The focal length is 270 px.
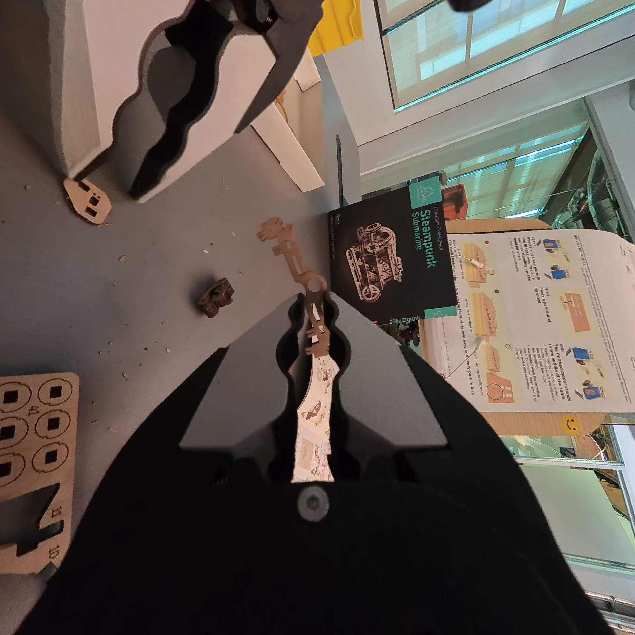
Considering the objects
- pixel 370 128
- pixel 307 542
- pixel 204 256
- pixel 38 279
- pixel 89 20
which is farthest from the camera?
pixel 370 128

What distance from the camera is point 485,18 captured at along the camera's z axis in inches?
88.98

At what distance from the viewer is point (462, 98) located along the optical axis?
2.811m

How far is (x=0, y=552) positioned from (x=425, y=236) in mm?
420

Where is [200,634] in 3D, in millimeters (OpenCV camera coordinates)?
(-16, 44, 37)

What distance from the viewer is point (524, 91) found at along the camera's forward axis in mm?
2613

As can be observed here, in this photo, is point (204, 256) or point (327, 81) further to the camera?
point (327, 81)

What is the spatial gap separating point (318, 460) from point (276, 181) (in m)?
0.321

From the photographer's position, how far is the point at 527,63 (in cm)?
251.0

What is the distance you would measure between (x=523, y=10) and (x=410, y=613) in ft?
12.512

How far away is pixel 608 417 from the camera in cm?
253.0

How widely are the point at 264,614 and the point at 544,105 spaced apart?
12.694 ft

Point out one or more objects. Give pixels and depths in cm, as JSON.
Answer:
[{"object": "long notched wooden strip", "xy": [292, 251], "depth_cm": 13.4}, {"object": "black kit box", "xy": [388, 254], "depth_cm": 38.5}, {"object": "instruction sheet", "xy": [543, 319], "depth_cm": 40.1}]

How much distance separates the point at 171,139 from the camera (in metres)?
0.134

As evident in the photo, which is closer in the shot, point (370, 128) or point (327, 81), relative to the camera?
point (327, 81)

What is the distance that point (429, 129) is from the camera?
2.965 metres

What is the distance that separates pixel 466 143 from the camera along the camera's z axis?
302.9 centimetres

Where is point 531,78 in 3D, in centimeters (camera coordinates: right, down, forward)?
(209.8, -234.1, 261.0)
